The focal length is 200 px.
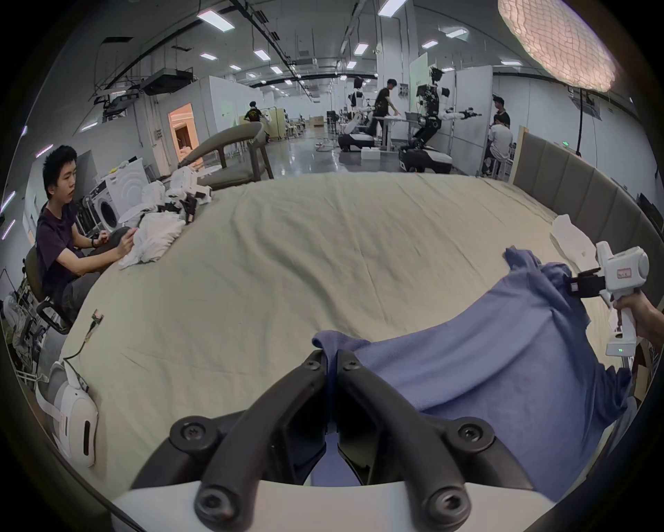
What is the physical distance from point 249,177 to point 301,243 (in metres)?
0.880

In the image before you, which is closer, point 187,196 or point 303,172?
point 187,196

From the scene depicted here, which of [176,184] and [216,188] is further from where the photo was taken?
[216,188]

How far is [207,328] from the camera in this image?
248 mm

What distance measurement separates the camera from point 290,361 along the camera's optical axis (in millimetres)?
214

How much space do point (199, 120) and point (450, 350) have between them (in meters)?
7.664

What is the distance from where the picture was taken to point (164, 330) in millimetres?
240

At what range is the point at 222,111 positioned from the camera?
4.396 metres

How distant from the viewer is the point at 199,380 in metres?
0.187

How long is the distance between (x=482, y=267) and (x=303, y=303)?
0.344m

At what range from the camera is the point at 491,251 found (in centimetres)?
34.8

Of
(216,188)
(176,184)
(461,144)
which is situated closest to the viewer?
(176,184)

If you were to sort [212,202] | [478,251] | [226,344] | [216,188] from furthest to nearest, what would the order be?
[216,188] → [212,202] → [478,251] → [226,344]

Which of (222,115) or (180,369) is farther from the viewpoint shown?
(222,115)

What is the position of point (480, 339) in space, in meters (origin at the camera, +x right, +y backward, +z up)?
(0.192, -0.195, -0.095)

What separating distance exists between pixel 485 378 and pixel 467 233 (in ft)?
1.159

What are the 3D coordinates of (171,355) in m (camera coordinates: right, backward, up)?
(-0.243, -0.208, -0.134)

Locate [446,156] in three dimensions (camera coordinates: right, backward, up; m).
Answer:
(1.513, -2.048, 1.462)

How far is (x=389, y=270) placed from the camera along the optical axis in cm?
31.9

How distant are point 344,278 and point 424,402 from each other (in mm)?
211

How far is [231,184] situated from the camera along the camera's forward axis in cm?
100.0

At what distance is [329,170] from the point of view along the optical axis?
2.634 metres

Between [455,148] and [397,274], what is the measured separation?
3.493 metres
